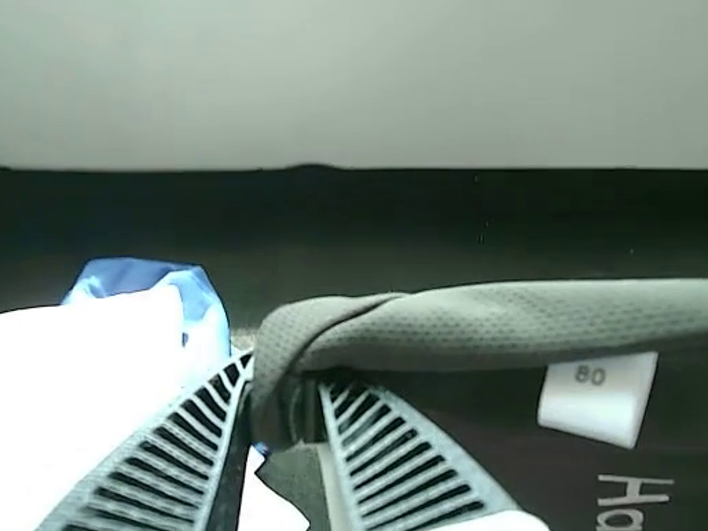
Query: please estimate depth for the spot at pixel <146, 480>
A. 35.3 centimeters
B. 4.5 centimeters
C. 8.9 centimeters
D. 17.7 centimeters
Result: C.
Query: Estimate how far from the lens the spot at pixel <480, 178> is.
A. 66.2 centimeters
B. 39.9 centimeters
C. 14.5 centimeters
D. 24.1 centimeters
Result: A.
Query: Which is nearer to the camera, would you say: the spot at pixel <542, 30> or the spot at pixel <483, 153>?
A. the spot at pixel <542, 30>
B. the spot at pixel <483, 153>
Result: A.
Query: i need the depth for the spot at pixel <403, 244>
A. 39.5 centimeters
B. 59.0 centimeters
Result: B.
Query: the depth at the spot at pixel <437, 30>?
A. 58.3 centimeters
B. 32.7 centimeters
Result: A.
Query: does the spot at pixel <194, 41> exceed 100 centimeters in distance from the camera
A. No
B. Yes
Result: A.
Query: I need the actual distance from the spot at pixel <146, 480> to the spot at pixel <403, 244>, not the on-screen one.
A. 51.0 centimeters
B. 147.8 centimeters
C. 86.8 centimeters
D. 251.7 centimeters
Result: A.
